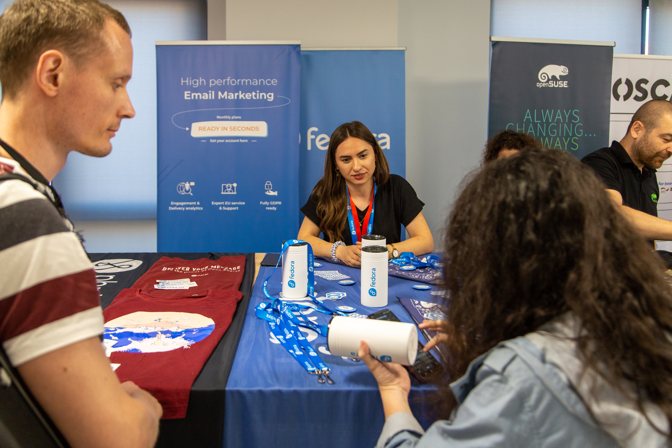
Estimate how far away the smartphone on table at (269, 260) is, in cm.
210.4
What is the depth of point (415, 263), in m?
2.027
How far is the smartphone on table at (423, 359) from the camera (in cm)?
100.0
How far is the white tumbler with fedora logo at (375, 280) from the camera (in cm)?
143.0
